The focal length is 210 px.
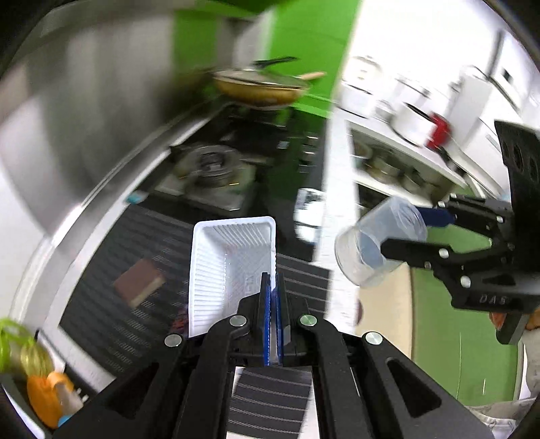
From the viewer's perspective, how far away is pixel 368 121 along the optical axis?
0.93 m

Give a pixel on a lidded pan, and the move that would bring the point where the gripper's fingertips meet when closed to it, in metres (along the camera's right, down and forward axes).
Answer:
(261, 81), offset (-0.028, -0.439, 0.337)

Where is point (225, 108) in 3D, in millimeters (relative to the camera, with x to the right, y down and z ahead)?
(-184, -478, 711)

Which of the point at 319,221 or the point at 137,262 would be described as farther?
the point at 319,221

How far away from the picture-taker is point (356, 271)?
6.54 inches

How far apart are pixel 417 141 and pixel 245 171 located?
101.2 cm

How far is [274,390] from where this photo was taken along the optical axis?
0.732 ft

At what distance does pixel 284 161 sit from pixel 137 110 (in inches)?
15.54

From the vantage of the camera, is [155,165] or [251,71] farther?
[251,71]

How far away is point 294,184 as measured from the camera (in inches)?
18.50

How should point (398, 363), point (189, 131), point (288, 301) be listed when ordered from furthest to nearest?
1. point (189, 131)
2. point (288, 301)
3. point (398, 363)

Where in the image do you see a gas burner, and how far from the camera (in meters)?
[209, 165], 0.412 meters

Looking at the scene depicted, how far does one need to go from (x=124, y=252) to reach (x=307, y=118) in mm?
780

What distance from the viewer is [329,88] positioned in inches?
31.00

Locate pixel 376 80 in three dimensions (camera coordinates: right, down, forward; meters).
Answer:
(0.619, -0.877, 0.875)

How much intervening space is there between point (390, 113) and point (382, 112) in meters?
0.06

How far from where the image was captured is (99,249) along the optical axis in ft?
0.98

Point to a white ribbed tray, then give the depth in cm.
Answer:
(230, 260), 15.2 cm

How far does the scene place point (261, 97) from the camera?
0.52 meters

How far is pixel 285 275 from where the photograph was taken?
1.106 ft

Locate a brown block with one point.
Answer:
[138, 282]
